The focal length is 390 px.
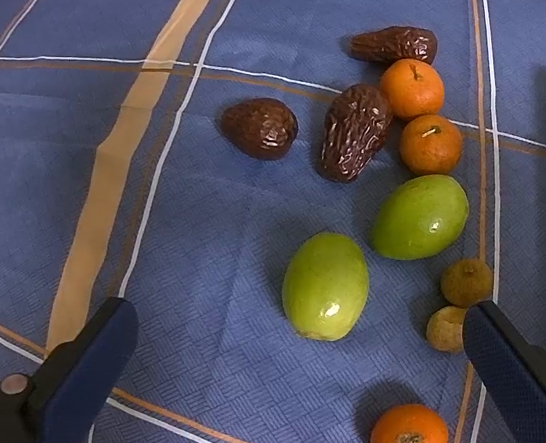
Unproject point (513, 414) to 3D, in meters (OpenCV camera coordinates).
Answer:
(0.055, 0.047, 0.071)

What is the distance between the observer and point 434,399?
0.571ft

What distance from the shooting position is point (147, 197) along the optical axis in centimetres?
22.5

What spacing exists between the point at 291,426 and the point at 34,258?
0.600ft

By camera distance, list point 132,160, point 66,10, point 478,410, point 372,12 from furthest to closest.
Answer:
1. point 66,10
2. point 372,12
3. point 132,160
4. point 478,410

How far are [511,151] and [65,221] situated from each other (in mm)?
288

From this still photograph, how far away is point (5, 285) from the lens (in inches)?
8.42

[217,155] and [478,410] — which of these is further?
[217,155]

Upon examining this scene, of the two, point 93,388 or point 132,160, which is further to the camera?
point 132,160

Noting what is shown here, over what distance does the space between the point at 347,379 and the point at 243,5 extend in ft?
0.878

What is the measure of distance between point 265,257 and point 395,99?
0.379ft

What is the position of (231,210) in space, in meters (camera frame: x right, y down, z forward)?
(-0.023, -0.006, 0.217)

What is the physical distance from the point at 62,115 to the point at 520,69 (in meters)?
0.342

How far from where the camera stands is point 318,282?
0.551 feet

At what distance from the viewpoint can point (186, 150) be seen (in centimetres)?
23.2

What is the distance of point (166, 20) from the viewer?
0.273 meters

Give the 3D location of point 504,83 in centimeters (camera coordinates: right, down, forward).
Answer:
(16.3, -9.5, 22.8)

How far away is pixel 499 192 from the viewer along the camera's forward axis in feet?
0.674

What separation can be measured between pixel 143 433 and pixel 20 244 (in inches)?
5.69

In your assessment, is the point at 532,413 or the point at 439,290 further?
the point at 439,290

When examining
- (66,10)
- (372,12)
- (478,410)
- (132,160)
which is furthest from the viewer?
(66,10)

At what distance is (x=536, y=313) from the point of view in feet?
0.592

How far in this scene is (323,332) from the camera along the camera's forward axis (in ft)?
0.552
